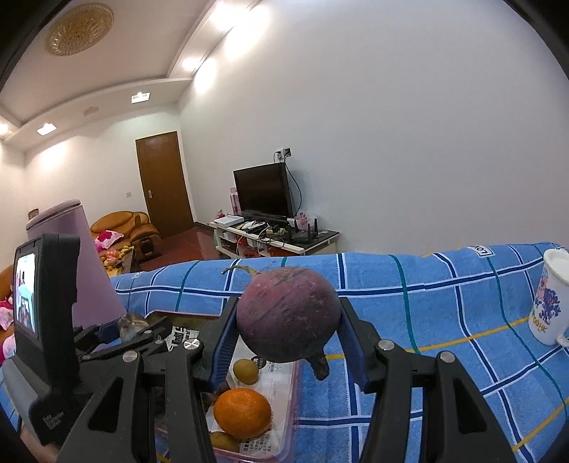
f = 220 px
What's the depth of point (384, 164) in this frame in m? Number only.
1.12
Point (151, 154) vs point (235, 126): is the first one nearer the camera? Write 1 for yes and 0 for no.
0
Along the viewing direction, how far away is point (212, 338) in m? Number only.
0.08
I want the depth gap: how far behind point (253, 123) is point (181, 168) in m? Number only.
1.99
